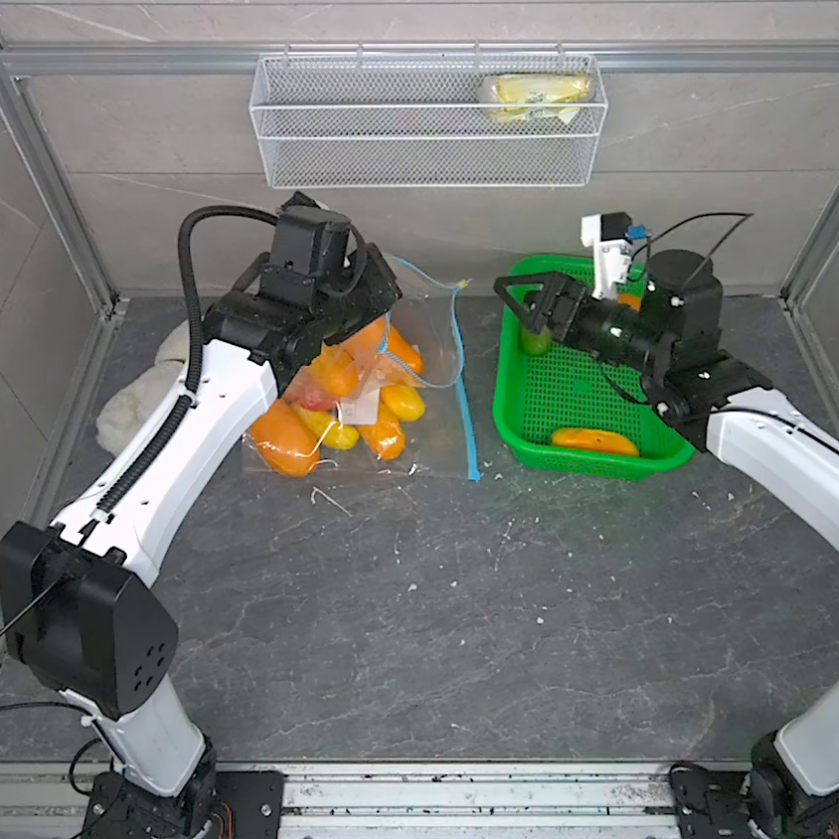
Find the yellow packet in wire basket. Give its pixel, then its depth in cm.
(505, 87), 87.1 cm
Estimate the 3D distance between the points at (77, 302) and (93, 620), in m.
0.877
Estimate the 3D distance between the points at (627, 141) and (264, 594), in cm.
79.5
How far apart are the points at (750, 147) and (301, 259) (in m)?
0.778
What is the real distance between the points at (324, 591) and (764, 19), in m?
0.909
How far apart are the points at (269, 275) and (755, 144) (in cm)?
80.2
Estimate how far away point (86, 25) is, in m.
0.918
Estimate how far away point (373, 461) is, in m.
0.956
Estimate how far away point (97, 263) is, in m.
1.197
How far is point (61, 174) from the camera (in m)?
1.080
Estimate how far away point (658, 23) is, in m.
0.917
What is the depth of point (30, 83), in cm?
97.6
